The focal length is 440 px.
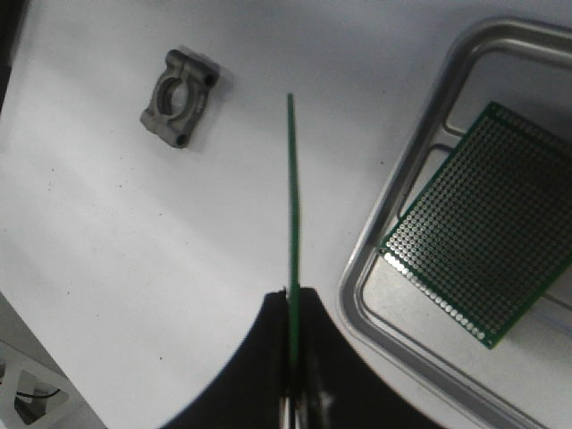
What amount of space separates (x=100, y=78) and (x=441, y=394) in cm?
30.8

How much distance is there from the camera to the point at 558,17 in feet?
0.553

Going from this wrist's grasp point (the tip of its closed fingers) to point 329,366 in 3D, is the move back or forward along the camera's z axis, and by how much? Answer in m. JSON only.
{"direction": "back", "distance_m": 0.039}

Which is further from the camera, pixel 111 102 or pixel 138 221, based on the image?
pixel 111 102

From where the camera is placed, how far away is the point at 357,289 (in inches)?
8.19

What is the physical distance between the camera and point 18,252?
0.398m

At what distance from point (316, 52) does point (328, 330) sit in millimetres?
173

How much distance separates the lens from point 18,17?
1.325 ft

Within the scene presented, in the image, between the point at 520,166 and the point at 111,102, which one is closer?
the point at 520,166

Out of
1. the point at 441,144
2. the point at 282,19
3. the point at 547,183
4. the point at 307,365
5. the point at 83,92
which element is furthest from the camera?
the point at 83,92

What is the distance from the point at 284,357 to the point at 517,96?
0.478 ft

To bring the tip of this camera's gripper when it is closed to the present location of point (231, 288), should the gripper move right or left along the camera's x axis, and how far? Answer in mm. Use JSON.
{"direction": "left", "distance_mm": 33}

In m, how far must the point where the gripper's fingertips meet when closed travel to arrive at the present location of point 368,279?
0.097

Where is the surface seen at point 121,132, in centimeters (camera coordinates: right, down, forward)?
(-11.6, -5.1, 31.9)

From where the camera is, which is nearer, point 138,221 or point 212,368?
point 212,368

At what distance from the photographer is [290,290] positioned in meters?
0.113

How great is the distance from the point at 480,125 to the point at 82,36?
1.020ft

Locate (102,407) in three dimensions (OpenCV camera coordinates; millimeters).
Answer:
(-131, 147, 321)

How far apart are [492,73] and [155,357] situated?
0.831 feet

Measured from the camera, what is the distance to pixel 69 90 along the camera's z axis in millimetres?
359

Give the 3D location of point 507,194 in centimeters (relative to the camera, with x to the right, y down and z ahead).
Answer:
(8.7, -0.4, 17.3)

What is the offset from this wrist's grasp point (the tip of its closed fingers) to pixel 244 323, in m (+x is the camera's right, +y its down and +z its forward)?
(-0.025, 0.035, 0.133)

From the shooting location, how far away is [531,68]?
171 mm

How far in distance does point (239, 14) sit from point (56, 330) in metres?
0.282

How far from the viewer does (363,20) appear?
0.215m

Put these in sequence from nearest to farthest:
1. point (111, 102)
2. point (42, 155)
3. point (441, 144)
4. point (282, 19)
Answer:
point (441, 144)
point (282, 19)
point (111, 102)
point (42, 155)

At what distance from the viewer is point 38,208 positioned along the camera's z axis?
1.247 feet
